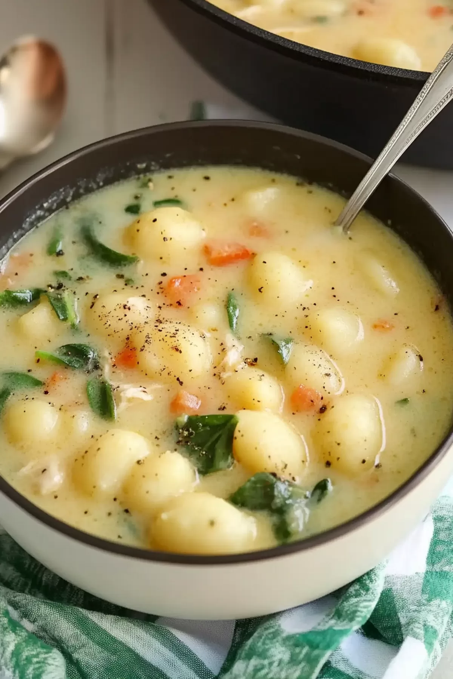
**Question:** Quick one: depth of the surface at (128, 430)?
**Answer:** It's about 39.8 centimetres away.

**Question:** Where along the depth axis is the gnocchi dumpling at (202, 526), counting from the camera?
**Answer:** I'd estimate 36.4 centimetres.

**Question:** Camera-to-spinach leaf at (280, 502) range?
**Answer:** The depth is 37.5 centimetres.

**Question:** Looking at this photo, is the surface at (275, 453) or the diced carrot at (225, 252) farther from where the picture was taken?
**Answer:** The diced carrot at (225, 252) lies farther out.

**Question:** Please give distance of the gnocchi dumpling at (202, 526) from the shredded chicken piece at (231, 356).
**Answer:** They're about 7.1 centimetres apart.

